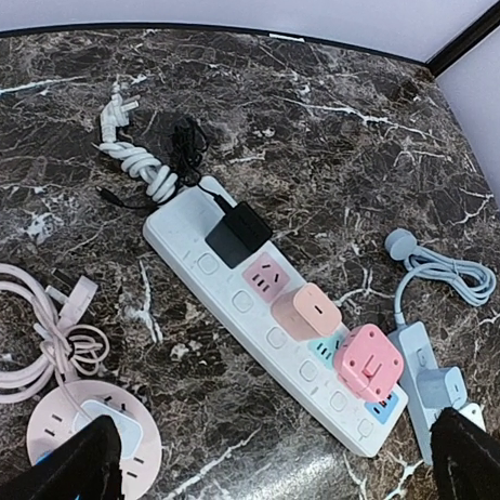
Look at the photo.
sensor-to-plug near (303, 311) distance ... 27.4 cm
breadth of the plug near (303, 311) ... 4.5 cm
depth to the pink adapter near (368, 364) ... 31.3 cm
